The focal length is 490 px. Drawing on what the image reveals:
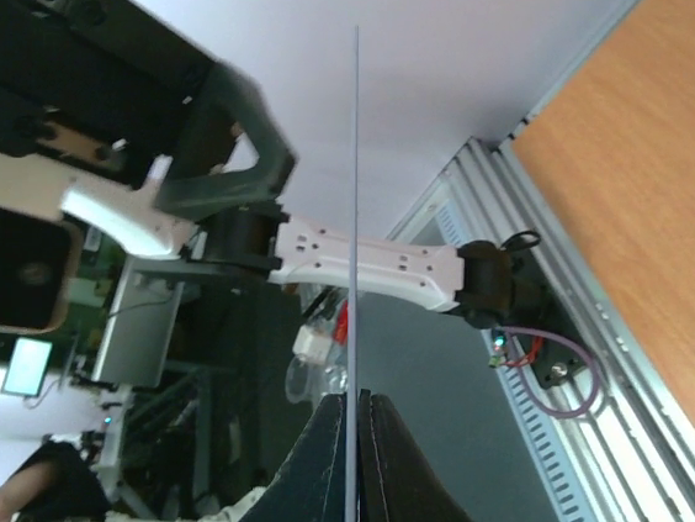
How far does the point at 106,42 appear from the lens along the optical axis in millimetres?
169

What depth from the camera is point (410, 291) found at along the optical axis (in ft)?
1.628

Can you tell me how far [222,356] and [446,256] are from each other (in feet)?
12.513

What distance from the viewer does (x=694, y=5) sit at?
0.514 meters

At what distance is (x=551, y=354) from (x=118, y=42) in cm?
53.0

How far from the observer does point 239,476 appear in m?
3.152

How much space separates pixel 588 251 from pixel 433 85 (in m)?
0.323

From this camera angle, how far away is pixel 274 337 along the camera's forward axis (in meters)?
3.218

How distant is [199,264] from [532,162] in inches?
18.52

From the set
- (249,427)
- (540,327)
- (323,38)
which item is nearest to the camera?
(540,327)

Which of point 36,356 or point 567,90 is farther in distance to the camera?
point 36,356

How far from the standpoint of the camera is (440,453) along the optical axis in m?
0.680

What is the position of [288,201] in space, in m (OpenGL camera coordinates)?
(-0.099, 0.101, -0.821)

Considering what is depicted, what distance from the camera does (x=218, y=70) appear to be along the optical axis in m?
0.193

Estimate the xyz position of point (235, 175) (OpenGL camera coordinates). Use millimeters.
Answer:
(-37, 29, -163)

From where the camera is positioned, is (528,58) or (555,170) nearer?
(555,170)

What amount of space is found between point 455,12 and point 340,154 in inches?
10.35

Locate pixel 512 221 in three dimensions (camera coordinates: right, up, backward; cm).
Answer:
(22.8, 5.5, -66.5)

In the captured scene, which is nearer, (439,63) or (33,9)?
(33,9)

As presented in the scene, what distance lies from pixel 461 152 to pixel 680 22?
34.2 cm

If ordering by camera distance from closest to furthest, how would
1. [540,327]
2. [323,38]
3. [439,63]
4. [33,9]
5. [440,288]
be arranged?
[33,9]
[440,288]
[540,327]
[323,38]
[439,63]

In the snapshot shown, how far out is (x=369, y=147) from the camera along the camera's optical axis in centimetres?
76.5

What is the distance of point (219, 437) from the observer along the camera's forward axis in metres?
3.592
